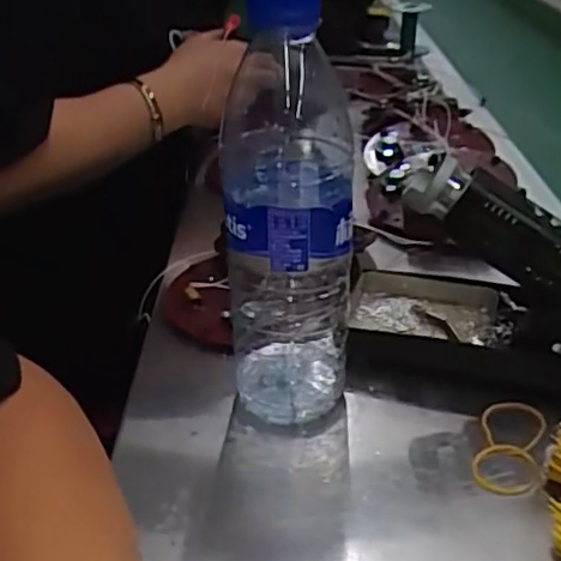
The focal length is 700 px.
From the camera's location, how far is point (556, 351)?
14.86 inches

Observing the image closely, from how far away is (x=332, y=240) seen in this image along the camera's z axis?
0.340 m

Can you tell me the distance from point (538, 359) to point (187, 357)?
219 millimetres

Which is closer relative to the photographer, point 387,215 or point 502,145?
point 387,215

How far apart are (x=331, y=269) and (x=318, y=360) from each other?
88mm

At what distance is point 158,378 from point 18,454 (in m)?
0.170

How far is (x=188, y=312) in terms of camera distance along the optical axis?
19.07 inches

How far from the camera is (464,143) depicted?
67.7cm

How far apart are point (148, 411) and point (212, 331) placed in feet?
0.219

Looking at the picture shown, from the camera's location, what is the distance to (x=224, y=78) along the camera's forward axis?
68.8 centimetres

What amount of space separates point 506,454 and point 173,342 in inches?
8.95

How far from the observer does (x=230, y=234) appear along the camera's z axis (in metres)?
0.347

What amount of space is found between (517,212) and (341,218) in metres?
0.118

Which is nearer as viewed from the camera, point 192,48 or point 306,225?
point 306,225

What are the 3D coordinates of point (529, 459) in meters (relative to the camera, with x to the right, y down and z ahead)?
(0.129, 0.093, 0.359)

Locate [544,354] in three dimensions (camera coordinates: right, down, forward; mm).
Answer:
(146, 41, 384)

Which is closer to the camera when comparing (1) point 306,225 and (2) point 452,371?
(1) point 306,225

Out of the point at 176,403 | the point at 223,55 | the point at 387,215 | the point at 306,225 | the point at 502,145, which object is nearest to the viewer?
the point at 306,225

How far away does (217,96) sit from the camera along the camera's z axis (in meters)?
0.703

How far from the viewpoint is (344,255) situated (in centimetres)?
34.3

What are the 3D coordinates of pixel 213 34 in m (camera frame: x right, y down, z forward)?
(-0.066, -0.243, 0.705)

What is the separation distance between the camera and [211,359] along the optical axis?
45.5 centimetres

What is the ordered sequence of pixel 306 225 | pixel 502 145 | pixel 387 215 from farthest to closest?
pixel 502 145
pixel 387 215
pixel 306 225
